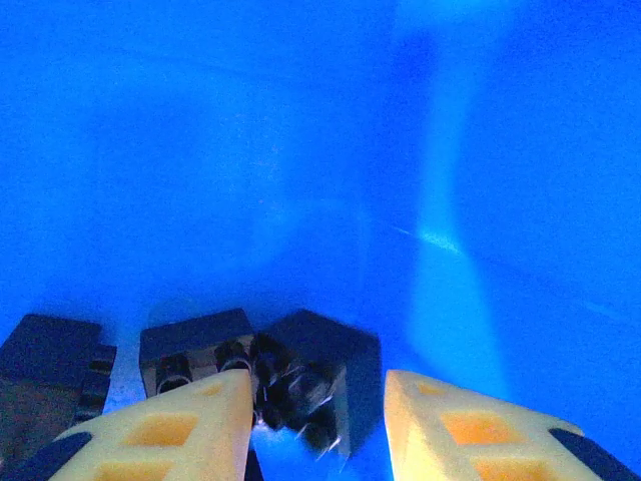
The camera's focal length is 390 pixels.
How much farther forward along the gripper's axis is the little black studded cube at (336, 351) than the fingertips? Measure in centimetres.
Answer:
Approximately 1.6cm.
